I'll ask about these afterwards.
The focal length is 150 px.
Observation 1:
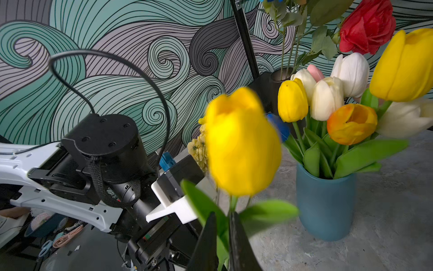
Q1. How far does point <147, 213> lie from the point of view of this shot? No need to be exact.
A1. approx. 17 cm

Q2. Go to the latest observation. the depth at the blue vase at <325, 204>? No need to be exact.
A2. approx. 24 cm

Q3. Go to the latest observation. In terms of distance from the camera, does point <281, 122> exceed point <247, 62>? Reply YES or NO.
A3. NO

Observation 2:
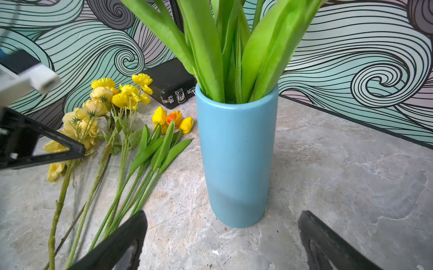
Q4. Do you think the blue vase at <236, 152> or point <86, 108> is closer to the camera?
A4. the blue vase at <236, 152>

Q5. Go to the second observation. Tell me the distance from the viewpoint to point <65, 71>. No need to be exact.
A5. approx. 46 cm

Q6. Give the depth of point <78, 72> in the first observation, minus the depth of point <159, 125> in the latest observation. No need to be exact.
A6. 9 cm

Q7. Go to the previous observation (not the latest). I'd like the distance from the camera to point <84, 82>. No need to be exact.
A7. approx. 49 cm

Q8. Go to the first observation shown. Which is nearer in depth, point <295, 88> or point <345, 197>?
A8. point <295, 88>

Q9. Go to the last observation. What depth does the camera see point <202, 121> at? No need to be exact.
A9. approx. 15 cm

